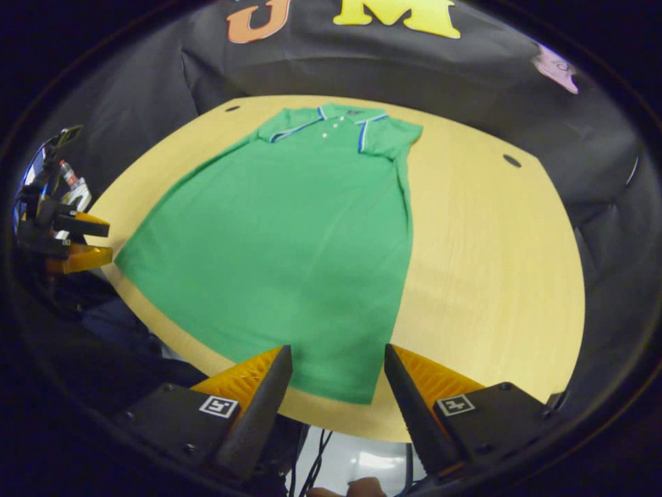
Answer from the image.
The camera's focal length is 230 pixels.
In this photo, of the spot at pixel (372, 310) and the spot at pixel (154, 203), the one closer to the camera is the spot at pixel (372, 310).
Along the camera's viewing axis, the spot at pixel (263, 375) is 3.9 inches out.
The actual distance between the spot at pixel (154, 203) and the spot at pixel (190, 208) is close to 4.4 inches.
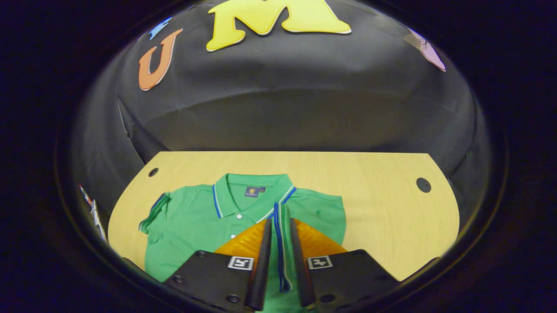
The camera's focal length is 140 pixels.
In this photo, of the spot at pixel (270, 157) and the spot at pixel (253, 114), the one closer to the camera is the spot at pixel (253, 114).
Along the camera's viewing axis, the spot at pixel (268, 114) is 12.7 inches out.
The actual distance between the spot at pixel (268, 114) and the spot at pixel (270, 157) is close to 5.2 inches.
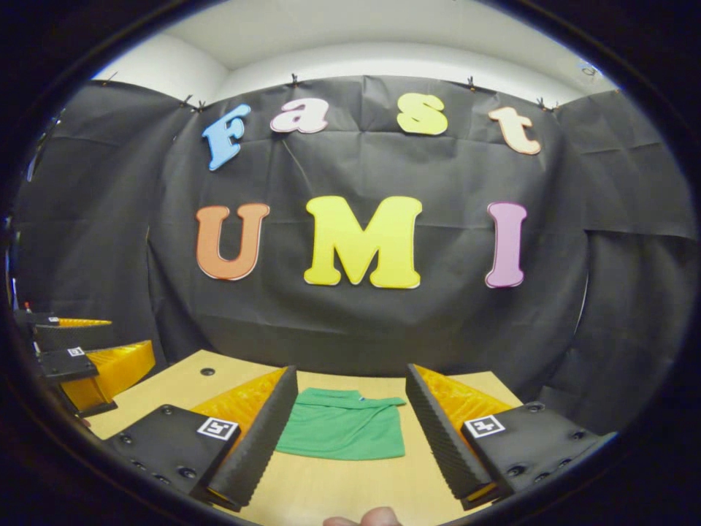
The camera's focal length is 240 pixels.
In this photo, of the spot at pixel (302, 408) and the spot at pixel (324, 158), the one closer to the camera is the spot at pixel (302, 408).
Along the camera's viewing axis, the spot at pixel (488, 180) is 26.4 inches out.
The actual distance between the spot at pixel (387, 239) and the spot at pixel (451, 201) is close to 10.2 inches.
